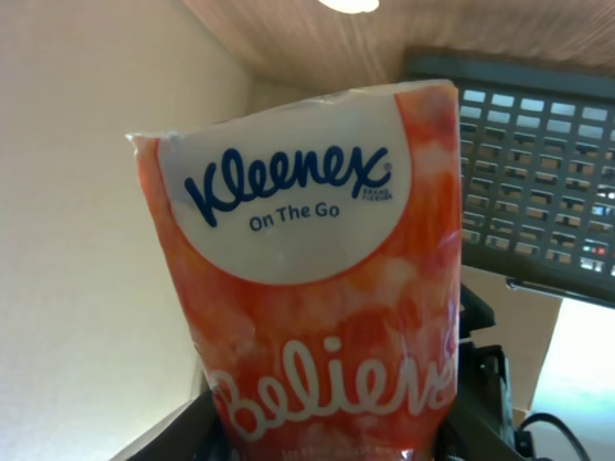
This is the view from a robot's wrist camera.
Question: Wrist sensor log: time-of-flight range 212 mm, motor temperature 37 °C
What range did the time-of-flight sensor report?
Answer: 212 mm

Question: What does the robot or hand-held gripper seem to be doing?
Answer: It seems to be holding a pack of tissues up in front of the camera.

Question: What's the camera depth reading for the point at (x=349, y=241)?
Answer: 6.4 centimeters

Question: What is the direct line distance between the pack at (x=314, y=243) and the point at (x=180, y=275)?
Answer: 2.3 centimeters

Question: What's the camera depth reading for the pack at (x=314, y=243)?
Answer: 6.5 centimeters

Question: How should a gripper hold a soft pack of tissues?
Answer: Gently, without crushing it

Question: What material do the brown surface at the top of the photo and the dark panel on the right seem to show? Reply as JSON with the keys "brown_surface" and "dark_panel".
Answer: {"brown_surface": "wood-like", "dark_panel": "perforated with a grid of holes"}

